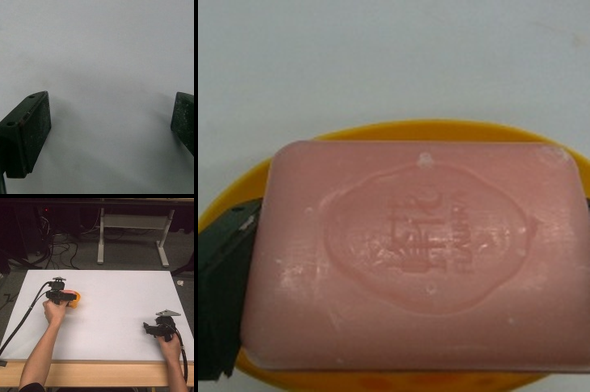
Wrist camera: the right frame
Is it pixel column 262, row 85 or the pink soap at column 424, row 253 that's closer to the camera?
The pink soap at column 424, row 253
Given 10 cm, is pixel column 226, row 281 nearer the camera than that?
Yep
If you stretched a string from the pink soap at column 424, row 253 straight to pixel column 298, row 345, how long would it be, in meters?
0.030 m
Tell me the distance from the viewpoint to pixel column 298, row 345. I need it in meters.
0.066 m
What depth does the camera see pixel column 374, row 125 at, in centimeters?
16.8 cm
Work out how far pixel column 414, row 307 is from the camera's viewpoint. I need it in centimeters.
6.8 cm
